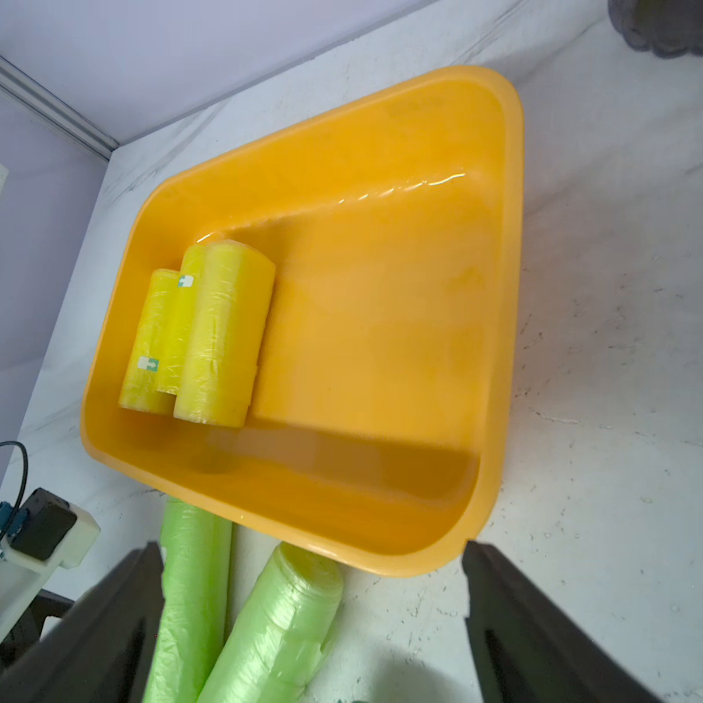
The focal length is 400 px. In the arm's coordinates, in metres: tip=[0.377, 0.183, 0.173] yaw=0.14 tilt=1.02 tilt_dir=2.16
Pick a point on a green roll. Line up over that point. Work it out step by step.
Green roll: at (276, 648)
Spot straight below the gripper: (434, 553)
Error right in the picture: about -0.100 m
Error up in the picture: about -0.048 m
Picture right, in the arm's axes = (cos(yaw), sin(yaw)) = (cos(0.14), sin(0.14)) = (0.990, 0.140)
Picture up, in the arm's axes = (-sin(yaw), cos(yaw)) = (-0.140, 0.990)
Move = error right * picture right + error up * picture up = -0.100 * (0.990, 0.140) + (-0.048) * (-0.140, 0.990) = (-0.092, -0.062) m
New position = tip + move = (0.377, 0.183) + (-0.092, -0.062) = (0.285, 0.121) m
Distance to move = sqrt((-0.092)^2 + (-0.062)^2) = 0.111 m
Lined up before the move (within 0.02 m)? 0.111 >= 0.02, so no
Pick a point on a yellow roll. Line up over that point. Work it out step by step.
Yellow roll: at (238, 274)
Spot straight below the gripper: (434, 553)
Error right in the picture: about -0.138 m
Error up in the picture: about 0.180 m
Picture right, in the arm's axes = (cos(yaw), sin(yaw)) = (cos(0.14), sin(0.14)) = (0.990, 0.140)
Picture up, in the arm's axes = (-sin(yaw), cos(yaw)) = (-0.140, 0.990)
Move = error right * picture right + error up * picture up = -0.138 * (0.990, 0.140) + 0.180 * (-0.140, 0.990) = (-0.162, 0.159) m
New position = tip + move = (0.377, 0.183) + (-0.162, 0.159) = (0.215, 0.342) m
Distance to move = sqrt((-0.162)^2 + 0.159^2) = 0.227 m
Lined up before the move (within 0.02 m)? 0.227 >= 0.02, so no
